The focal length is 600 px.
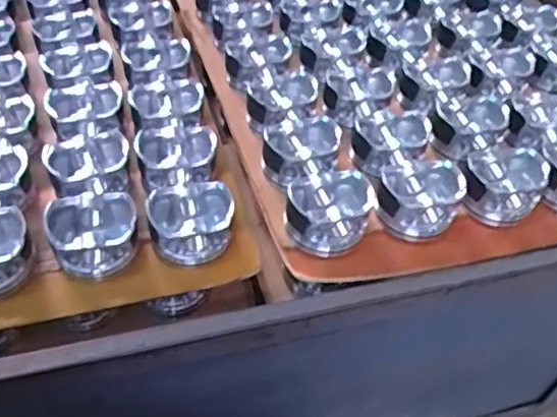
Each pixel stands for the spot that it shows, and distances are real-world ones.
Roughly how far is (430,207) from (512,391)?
479 mm

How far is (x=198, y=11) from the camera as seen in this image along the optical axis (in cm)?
86.4

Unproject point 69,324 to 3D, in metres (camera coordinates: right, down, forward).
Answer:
(-0.199, 0.111, 0.567)

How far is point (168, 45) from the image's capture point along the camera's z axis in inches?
29.94

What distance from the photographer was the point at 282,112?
669 mm

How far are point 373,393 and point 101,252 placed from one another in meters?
0.402

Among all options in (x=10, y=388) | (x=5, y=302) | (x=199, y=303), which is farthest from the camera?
(x=199, y=303)

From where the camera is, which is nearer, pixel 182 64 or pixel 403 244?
pixel 403 244

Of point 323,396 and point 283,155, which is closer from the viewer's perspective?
point 283,155

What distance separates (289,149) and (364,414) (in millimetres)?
385

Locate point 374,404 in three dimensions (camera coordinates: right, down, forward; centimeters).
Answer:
(12.4, 25.4, 78.6)

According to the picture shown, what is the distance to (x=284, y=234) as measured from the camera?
60.1 centimetres

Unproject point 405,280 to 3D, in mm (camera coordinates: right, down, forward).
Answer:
(121, 68, 577)

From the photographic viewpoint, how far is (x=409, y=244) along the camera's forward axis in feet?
2.041

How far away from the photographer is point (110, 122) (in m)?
0.655

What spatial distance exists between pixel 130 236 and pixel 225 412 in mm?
255

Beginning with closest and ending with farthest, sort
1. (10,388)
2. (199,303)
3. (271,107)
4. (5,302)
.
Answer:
(10,388) → (5,302) → (199,303) → (271,107)

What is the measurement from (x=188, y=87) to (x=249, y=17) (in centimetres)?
18.4

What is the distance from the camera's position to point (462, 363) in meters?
0.765

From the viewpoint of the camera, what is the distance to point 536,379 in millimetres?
911

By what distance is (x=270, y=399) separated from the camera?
68.2cm

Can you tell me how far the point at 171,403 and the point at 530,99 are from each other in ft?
1.731

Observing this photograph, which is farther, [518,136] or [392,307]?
[518,136]
